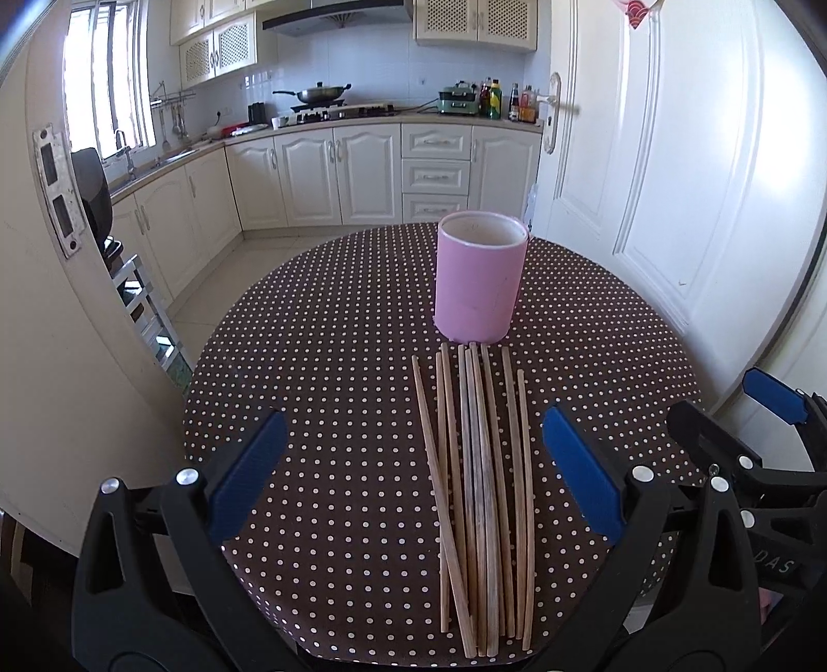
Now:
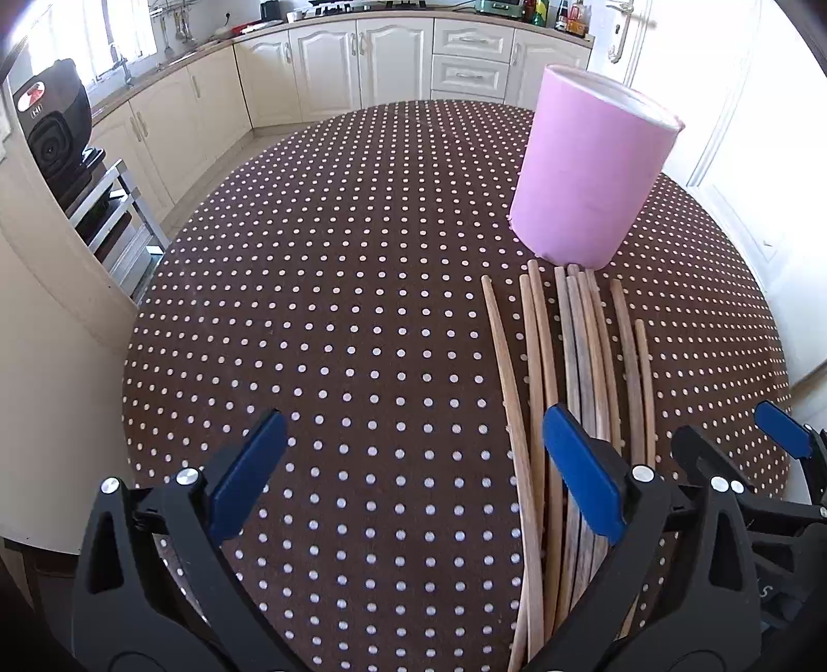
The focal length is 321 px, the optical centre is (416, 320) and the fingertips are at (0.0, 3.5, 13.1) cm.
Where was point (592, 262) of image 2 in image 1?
[488, 339]
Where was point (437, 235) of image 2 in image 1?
[386, 333]
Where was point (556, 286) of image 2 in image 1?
[458, 357]
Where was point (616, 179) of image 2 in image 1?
[483, 287]
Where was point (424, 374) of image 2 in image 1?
[374, 428]
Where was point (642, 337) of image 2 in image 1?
[520, 381]
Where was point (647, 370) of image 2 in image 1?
[524, 402]
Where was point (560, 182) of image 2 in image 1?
[451, 295]
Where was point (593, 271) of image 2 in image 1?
[487, 344]
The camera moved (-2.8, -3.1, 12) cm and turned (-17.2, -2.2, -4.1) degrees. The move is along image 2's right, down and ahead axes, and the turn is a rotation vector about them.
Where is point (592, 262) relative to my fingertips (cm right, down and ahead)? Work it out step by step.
Same point in image 1: (488, 339)
Lens distortion: too large to triangulate
Estimated depth: about 17.9 cm
Right of the camera: about 11.1 cm
Down from the camera: about -3.7 cm
From the fingertips = (right, down, depth) - fingertips = (11.1, -3.7, 17.9) - (0.0, 3.5, 13.1) = (11.1, -7.2, 4.8) cm
Between the fingers? no
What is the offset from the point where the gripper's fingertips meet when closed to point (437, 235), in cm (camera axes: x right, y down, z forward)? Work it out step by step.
Same point in image 1: (386, 333)
Lens distortion: small
Without the rotation = (386, 333) rotated by (17.2, 2.2, 4.1) degrees = (400, 233)
Disparity in x = 400 - 437 = -37 px
Pixels from centre = 400 - 416 = -16 px
Depth = (focal length * move right - pixels from centre * move ahead) / disparity = (321 * (-2.8) - (-16) * 12) / (-37) = (-898.8 - (-192)) / (-37) = -706.8 / (-37) = 19.1 cm
Right of the camera: about 1.2 cm
Down from the camera: about -5.2 cm
From the fingertips = (right, down, depth) - fingertips = (1.2, -5.2, 19.1) - (0.0, 3.5, 13.1) = (1.2, -8.7, 6.0) cm
Between the fingers? no
